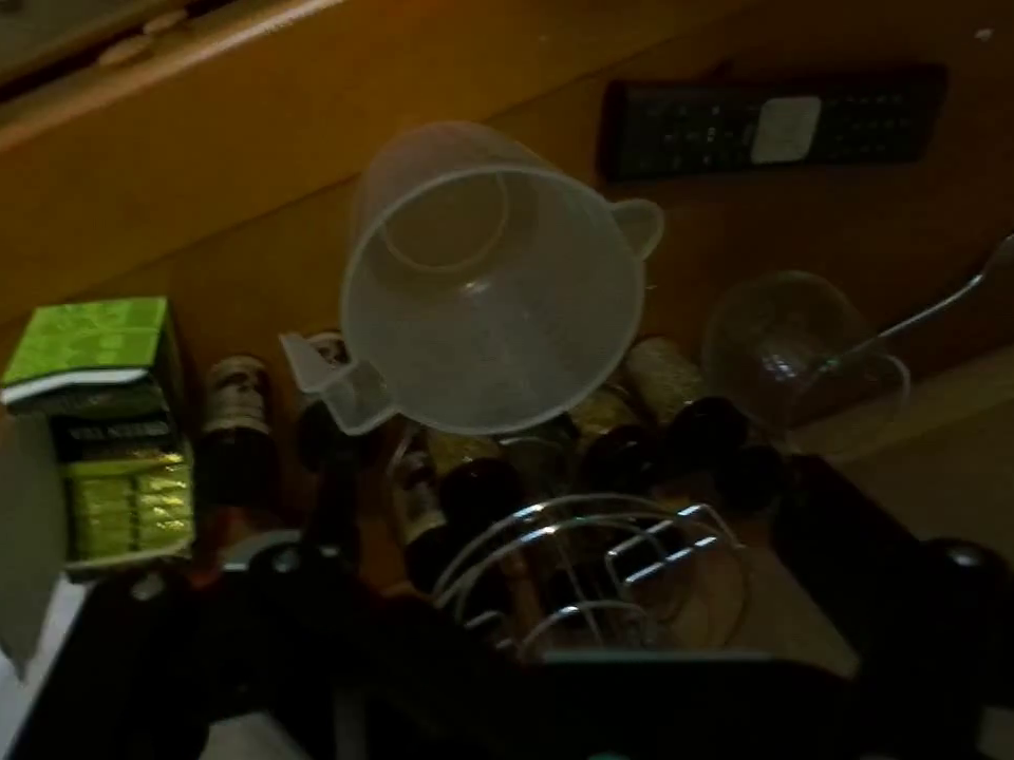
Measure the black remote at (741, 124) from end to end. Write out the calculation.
Real size ≈ 18.7 cm
Endpoints: (601, 132), (936, 114)
Size in pixels = √((936 - 601)² + (132 - 114)²) = 335 px
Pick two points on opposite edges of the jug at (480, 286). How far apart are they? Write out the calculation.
Real size ≈ 13.4 cm
Endpoints: (418, 422), (540, 157)
Size in pixels = √((540 - 418)² + (422 - 157)²) = 292 px
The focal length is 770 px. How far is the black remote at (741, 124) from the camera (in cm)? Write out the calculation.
Distance = focal length · real size / size in pixels = 770 · 18.7 / 335 = 43.0 cm
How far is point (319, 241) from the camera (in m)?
0.43
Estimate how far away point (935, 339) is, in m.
0.55
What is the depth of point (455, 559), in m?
0.39
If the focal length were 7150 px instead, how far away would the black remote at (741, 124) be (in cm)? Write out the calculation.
Distance = focal length · real size / size in pixels = 7150 · 18.7 / 335 = 399.1 cm
